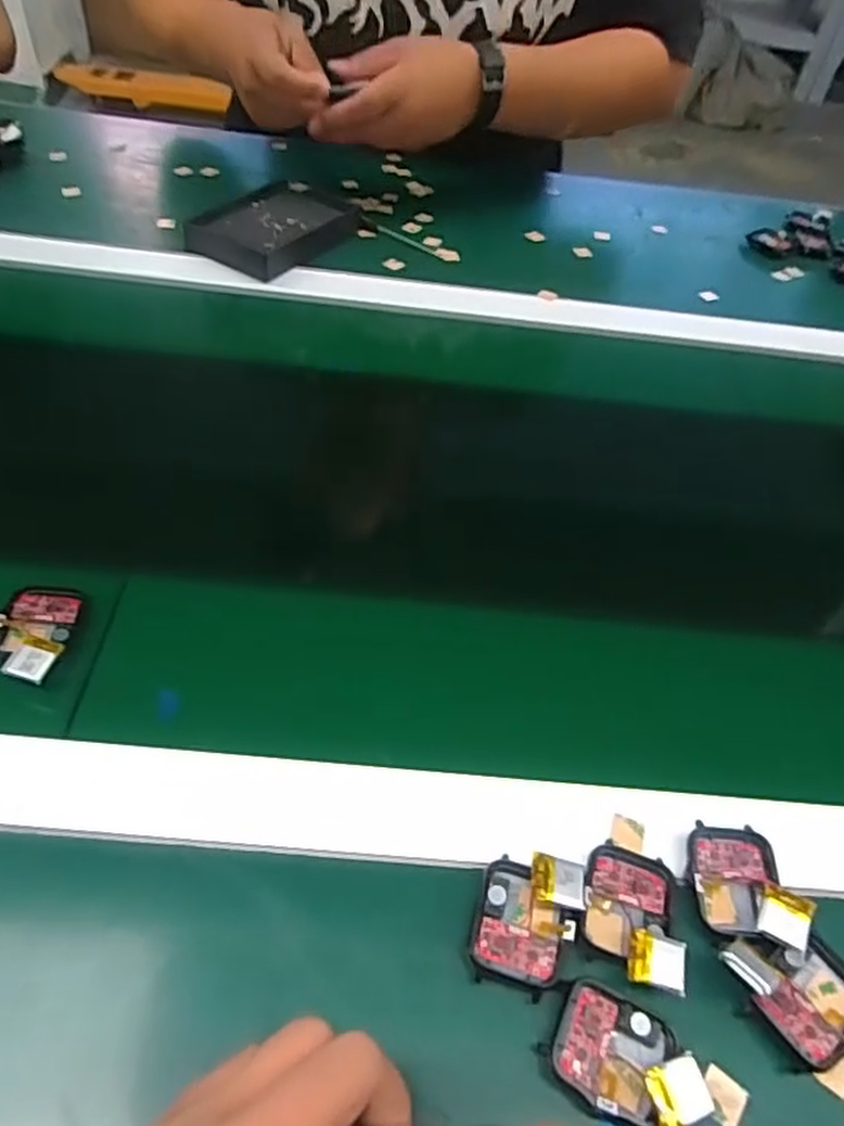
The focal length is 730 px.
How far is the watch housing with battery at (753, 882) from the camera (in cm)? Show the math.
Edge pixels: (697, 822), (803, 953)
Physical span ~ 7.1 cm
Apparent span = sqrt((803 - 697)**2 + (953 - 822)**2) = 169 px
Depth = focal length * physical span / apparent span = 730 * 7.1 / 169 = 30.7 cm
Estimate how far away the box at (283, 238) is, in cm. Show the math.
Edge pixels: (203, 257), (342, 199)
Physical span ~ 13.3 cm
Apparent span = sqrt((342 - 203)**2 + (257 - 199)**2) = 151 px
Depth = focal length * physical span / apparent span = 730 * 13.3 / 151 = 64.3 cm
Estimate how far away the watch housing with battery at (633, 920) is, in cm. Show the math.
Edge pixels: (633, 852), (633, 984)
Physical span ~ 5.3 cm
Apparent span = 984 - 852 = 132 px
Depth = focal length * physical span / apparent span = 730 * 5.3 / 132 = 29.3 cm
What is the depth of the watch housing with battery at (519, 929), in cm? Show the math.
Edge pixels: (538, 861), (537, 1001)
Physical span ~ 5.5 cm
Apparent span = sqrt((538 - 537)**2 + (1001 - 861)**2) = 140 px
Depth = focal length * physical span / apparent span = 730 * 5.5 / 140 = 28.7 cm
